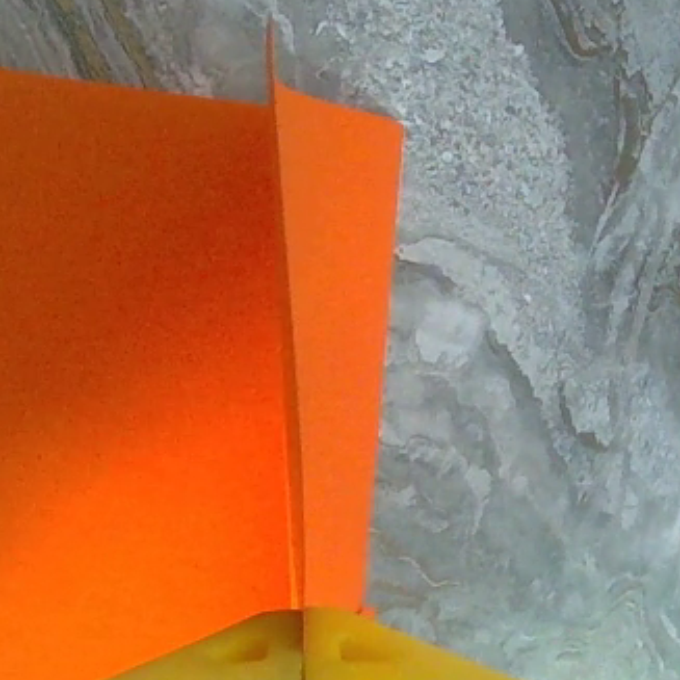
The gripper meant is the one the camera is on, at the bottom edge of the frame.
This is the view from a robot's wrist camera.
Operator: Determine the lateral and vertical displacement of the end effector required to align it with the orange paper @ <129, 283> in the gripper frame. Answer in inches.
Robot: left 1.0 in, up 1.1 in
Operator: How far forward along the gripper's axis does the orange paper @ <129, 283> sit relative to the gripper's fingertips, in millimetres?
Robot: 44 mm
